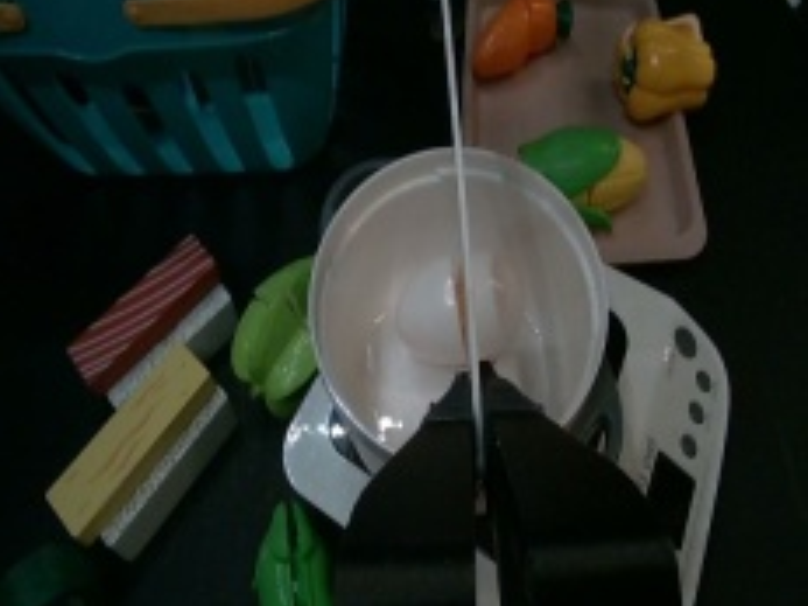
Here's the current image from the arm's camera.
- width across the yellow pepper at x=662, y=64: 6 centimeters.
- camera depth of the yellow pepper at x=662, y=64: 34 centimeters.
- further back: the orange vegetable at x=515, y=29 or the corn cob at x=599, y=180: The orange vegetable.
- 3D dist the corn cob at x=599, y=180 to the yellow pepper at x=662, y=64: 8 centimeters.
